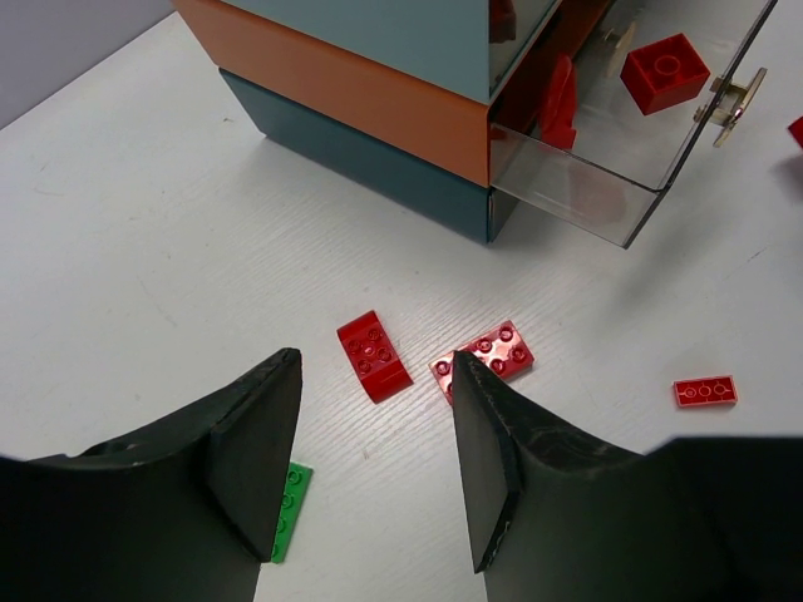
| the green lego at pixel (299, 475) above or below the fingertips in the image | below |
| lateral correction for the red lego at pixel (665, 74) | right |
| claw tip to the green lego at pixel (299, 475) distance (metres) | 0.220 |
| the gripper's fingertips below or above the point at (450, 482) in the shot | above |
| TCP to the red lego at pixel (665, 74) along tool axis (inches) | 7.3 |
